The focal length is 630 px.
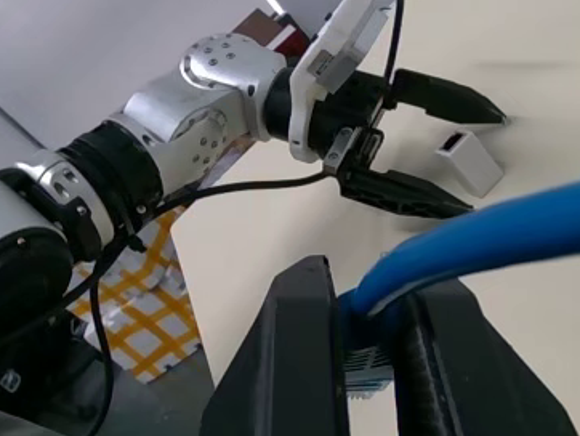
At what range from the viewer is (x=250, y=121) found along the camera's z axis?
398mm

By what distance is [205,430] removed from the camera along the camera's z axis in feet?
0.213

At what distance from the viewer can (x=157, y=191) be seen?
0.363 m

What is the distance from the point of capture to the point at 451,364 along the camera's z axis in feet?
0.222

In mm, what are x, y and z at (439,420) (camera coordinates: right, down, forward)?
(15, 20, 63)

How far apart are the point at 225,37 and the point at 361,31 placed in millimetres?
110

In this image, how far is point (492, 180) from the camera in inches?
13.57

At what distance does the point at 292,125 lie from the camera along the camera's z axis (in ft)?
1.220

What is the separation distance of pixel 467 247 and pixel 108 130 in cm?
32.6

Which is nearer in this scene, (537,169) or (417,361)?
(417,361)

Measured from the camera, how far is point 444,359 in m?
0.068

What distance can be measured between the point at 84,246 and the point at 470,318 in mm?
289

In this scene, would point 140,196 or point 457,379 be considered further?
point 140,196

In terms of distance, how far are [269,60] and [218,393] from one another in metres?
0.343

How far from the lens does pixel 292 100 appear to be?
36.1 centimetres

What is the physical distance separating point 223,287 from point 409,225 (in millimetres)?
177

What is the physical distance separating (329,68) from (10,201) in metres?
0.177

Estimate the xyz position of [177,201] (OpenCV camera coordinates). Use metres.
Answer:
(-0.068, -0.010, 0.381)

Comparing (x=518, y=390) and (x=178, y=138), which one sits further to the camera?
(x=178, y=138)

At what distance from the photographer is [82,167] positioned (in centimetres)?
34.0

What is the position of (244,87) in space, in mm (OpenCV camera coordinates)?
(-28, -80, 385)
